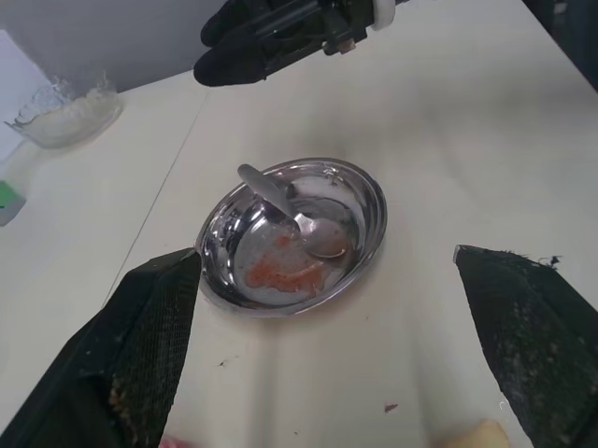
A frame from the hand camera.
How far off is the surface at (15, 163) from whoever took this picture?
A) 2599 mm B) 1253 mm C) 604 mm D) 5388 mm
C
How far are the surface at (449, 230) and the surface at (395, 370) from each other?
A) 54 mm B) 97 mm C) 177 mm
B
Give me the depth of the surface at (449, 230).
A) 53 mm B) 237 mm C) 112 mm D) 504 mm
B
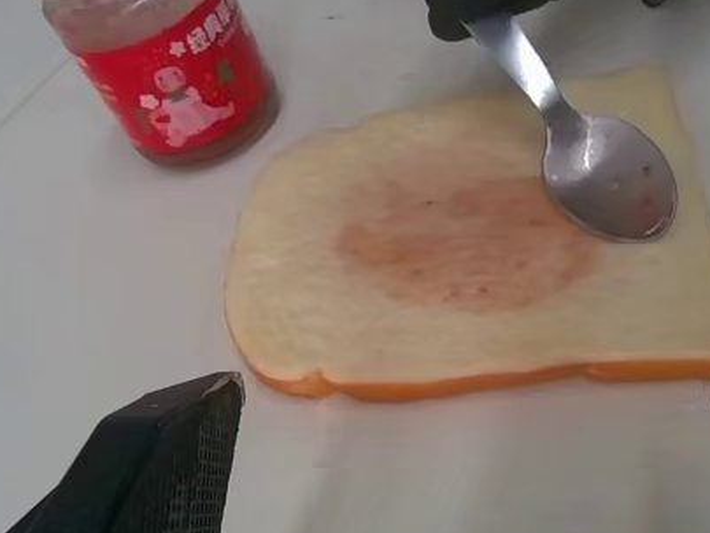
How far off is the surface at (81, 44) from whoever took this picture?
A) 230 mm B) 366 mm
A
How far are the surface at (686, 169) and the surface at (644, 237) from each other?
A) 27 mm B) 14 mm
A
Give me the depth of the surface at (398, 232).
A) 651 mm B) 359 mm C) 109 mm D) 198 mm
D
